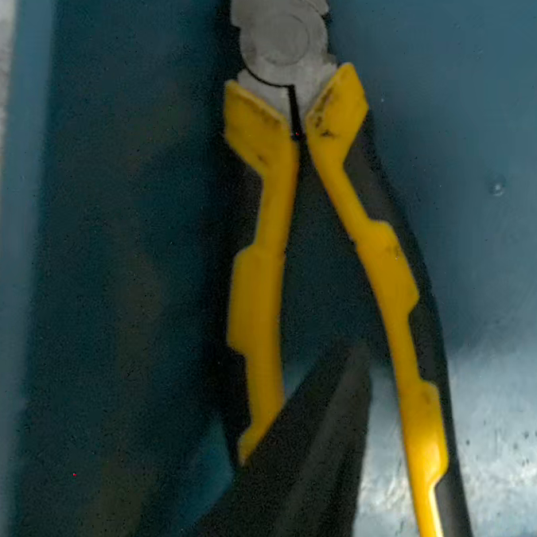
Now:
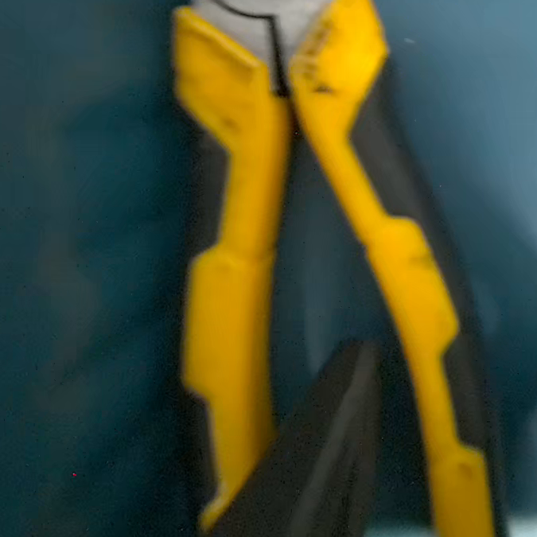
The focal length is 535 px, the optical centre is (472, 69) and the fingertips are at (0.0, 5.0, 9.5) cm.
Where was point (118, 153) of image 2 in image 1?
[182, 183]
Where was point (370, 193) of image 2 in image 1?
[358, 204]
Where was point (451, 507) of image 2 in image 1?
[416, 422]
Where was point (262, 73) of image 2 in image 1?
[284, 124]
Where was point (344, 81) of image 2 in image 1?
[341, 128]
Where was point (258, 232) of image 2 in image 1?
[280, 234]
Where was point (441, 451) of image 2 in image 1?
[408, 384]
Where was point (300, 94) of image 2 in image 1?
[311, 137]
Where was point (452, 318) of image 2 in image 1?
[415, 291]
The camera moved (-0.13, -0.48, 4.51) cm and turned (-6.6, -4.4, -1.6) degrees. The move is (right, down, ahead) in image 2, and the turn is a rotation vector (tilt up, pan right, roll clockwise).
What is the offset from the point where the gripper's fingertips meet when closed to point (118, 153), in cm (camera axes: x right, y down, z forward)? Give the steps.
In image 1: (182, 183)
Lens distortion: small
With the camera's turn undone = (182, 183) rotated by (6.6, 4.4, 1.6) degrees = (235, 110)
Parallax in x = 235 - 118 = 117 px
Pixels from centre = 235 - 472 = -237 px
Depth = (focal length * move right - pixels from centre * move ahead) / parallax = (535 * (-0.13) - (-237) * 4.51) / 117 = (-69.55 - (-1068.87)) / 117 = 999.32 / 117 = 8.5 cm
Right of the camera = (x - centre x) * depth / focal length = (118 - 472) * 8.5 / 535 = -5.6 cm
Down from the camera = (y - centre y) * depth / focal length = (153 - 69) * 8.5 / 535 = 1.3 cm
From the fingertips = (right, down, depth) - fingertips = (-5.6, 1.3, 8.5) - (0.0, 5.0, 9.5) = (-5.6, -3.7, -1.0) cm
Would closing now pinch that exact spot? no
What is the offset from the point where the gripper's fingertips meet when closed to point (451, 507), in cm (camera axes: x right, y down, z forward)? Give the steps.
In image 1: (416, 422)
Lens distortion: small
With the camera's turn undone = (416, 422) rotated by (6.6, 4.4, 1.6) degrees = (451, 337)
Parallax in y = 337 - 507 = -170 px
Pixels from centre = 337 - 69 = 268 px
Depth = (focal length * move down - pixels from centre * move ahead) / parallax = (535 * (-0.48) - 268 * 4.51) / (-170) = (-256.8 - 1208.68) / (-170) = -1465.48 / (-170) = 8.6 cm
Right of the camera: about -0.3 cm
Down from the camera: about 6.6 cm
From the fingertips = (right, down, depth) - fingertips = (-0.3, 6.6, 8.6) - (0.0, 5.0, 9.5) = (-0.3, 1.6, -0.9) cm
Would closing now pinch that exact spot? maybe
